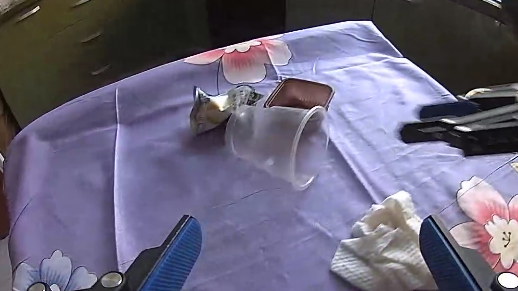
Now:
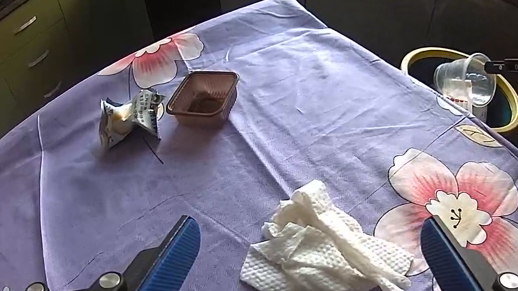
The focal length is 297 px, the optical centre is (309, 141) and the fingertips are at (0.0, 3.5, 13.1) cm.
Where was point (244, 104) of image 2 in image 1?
[334, 116]
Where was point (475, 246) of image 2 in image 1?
out of view
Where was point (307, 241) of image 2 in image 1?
[395, 241]
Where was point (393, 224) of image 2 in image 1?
[459, 237]
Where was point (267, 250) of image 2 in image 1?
[358, 246]
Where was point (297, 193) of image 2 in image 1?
[389, 199]
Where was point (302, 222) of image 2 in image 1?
[391, 225]
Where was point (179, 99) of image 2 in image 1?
[275, 101]
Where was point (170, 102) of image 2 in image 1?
[267, 102]
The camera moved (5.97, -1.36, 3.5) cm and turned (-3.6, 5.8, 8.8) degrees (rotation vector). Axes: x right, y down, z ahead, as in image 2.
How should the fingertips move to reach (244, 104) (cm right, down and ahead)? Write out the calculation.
Match in image 1: (334, 116)
Lens distortion: small
Corrected for the turn = (334, 116) rotated by (3.6, -5.8, -8.8) degrees = (298, 96)
Disparity in x = 298 − 244 = 54 px
Pixels from centre = 298 − 309 = -11 px
Depth = (focal length × move right − pixels from centre × move ahead) / disparity = (297 × 5.97 − (-11) × 3.5) / 54 = (1773.09 − (-38.5)) / 54 = 1811.59 / 54 = 33.5 cm
Right of the camera ≈ -7.5 cm
Down from the camera ≈ -4.2 cm
From the fingertips = (right, down, depth) − fingertips = (-7.5, -4.2, 33.5) − (0.0, 3.5, 13.1) = (-7.5, -7.7, 20.4) cm
Is that point where the fingertips would close? no
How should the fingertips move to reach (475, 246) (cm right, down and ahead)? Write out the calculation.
Match in image 1: out of view, so can't triangulate
Depth by eye ≈ 21.6 cm
Right of the camera ≈ 14.4 cm
Down from the camera ≈ 9.1 cm
From the fingertips = (right, down, depth) − fingertips = (14.4, 9.1, 21.6) − (0.0, 3.5, 13.1) = (14.4, 5.6, 8.5) cm
Is that point where the fingertips would close? no
